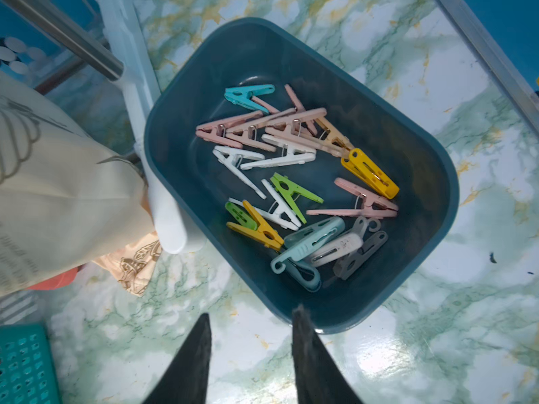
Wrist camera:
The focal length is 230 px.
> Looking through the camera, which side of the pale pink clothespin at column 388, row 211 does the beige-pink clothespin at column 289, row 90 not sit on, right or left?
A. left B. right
B
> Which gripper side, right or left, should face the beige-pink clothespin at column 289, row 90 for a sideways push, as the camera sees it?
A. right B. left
A
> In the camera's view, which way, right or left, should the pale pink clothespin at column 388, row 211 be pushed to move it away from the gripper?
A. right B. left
A
